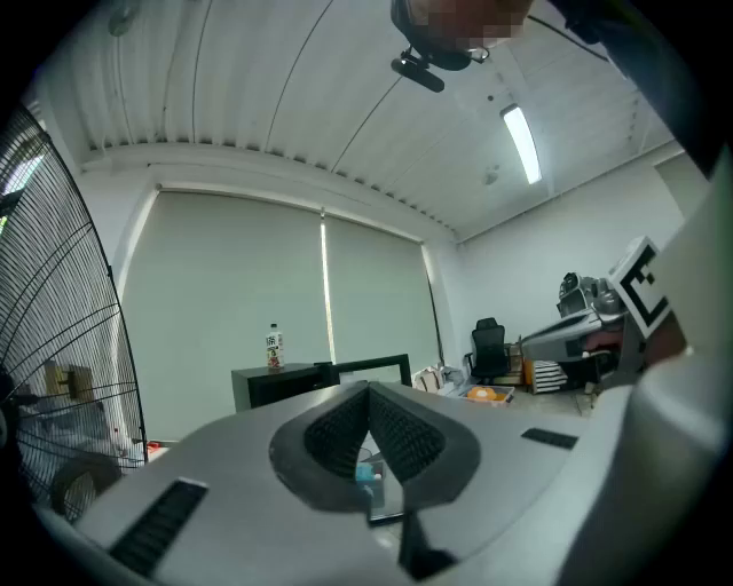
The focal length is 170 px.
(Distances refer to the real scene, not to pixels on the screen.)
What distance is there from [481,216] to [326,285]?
3.283 metres

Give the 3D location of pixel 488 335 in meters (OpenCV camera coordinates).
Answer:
(2.133, 0.742, 2.579)

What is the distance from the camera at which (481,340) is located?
8.704 ft

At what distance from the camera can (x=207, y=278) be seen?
113.3 centimetres

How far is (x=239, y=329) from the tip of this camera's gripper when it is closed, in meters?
1.510

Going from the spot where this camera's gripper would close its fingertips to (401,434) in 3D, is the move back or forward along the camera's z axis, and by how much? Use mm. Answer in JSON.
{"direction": "back", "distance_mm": 39}

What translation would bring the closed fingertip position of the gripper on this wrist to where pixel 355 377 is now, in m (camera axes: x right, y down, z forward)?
(-0.057, 0.375, 0.718)

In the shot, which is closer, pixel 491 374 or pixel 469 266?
pixel 491 374

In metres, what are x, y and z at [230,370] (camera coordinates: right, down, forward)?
(-1.037, 0.597, 1.070)

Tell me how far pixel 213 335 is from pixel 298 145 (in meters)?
1.970

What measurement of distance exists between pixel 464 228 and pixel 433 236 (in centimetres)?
94.8

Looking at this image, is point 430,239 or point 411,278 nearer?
point 411,278

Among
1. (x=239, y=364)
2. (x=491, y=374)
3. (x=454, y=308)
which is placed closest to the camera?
(x=239, y=364)

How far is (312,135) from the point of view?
133.4cm

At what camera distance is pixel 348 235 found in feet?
6.967

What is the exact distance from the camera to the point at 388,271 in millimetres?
2353

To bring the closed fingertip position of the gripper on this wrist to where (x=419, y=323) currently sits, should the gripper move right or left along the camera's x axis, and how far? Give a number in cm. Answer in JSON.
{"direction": "right", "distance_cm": 78.8}

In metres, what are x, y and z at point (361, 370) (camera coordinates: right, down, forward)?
(-0.019, 0.385, 0.817)

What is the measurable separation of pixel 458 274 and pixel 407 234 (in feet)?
4.459

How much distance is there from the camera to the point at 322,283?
1740 millimetres

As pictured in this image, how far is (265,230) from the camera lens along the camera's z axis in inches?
60.26

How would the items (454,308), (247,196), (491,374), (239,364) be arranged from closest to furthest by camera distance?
(239,364)
(247,196)
(491,374)
(454,308)

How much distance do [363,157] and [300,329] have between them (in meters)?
1.975

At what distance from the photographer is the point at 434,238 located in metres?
3.002

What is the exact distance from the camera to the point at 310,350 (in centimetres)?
148.9

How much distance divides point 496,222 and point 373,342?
3239 millimetres

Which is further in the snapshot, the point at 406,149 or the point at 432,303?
the point at 432,303
